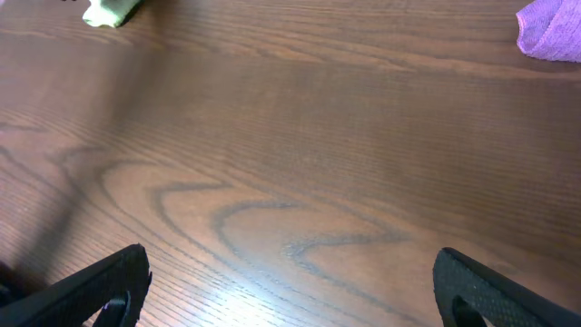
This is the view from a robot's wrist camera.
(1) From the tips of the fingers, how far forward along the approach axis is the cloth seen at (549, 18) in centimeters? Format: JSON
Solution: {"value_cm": 23.1}
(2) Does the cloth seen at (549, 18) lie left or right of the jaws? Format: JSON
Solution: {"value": "right"}
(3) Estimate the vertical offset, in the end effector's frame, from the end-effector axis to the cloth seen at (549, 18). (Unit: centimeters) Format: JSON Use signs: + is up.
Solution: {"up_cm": 8.0}
